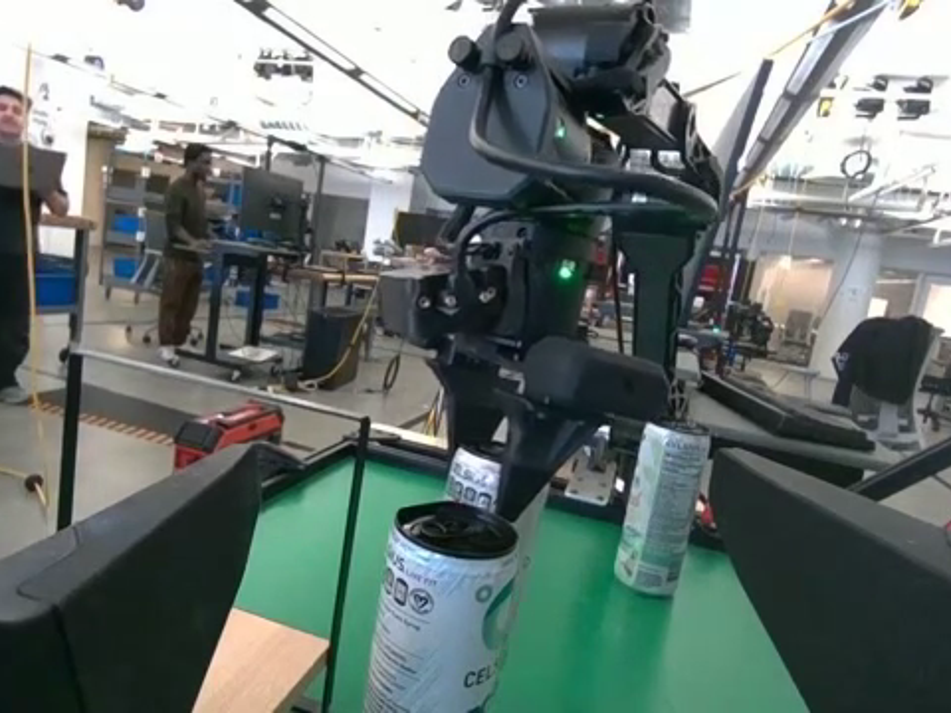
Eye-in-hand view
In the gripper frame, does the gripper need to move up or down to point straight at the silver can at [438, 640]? down
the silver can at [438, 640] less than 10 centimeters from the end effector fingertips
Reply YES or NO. NO
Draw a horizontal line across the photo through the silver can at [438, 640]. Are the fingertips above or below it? above
